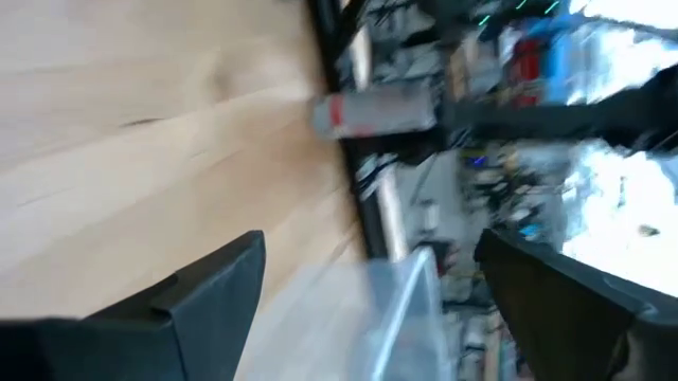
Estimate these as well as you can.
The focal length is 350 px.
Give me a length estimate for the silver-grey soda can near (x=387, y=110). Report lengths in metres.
0.145 m
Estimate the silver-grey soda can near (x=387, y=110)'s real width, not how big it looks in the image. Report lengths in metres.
0.057 m
